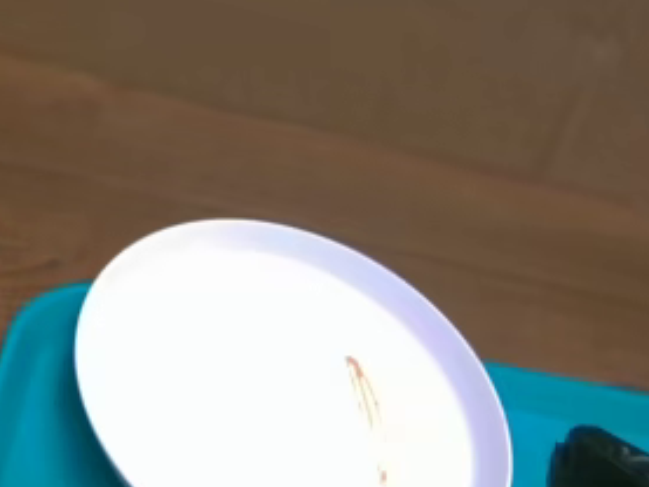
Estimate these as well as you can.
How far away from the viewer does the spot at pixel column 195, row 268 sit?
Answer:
35.6 cm
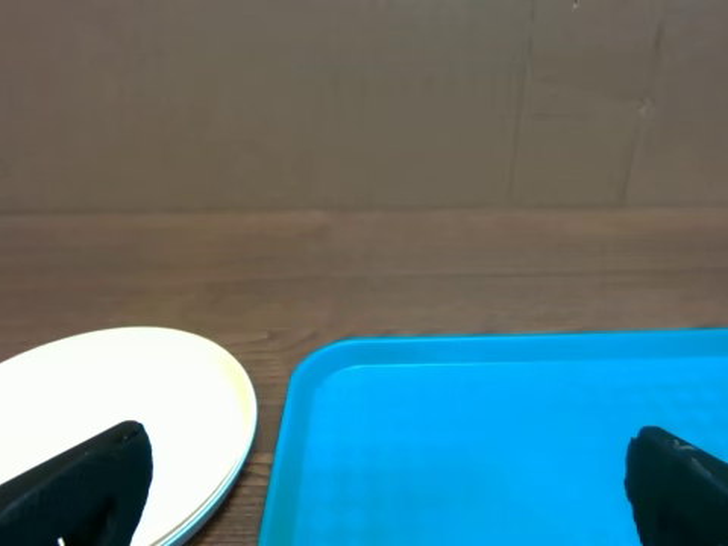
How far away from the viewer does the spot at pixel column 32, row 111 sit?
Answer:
57.6 cm
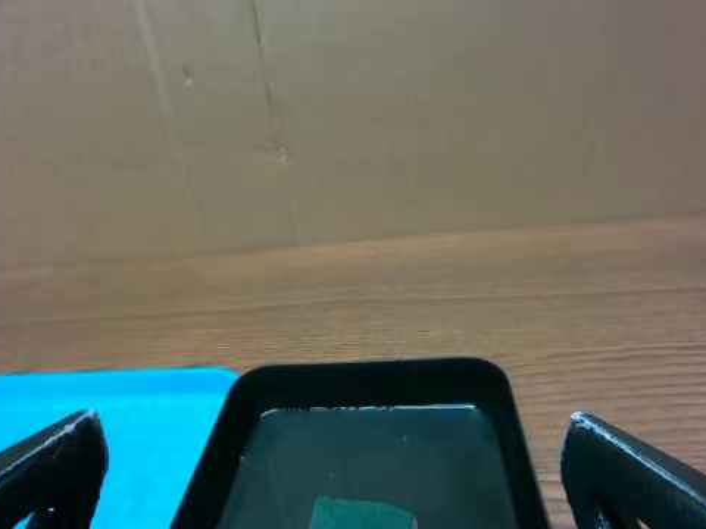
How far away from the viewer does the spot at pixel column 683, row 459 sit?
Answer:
29.0 cm
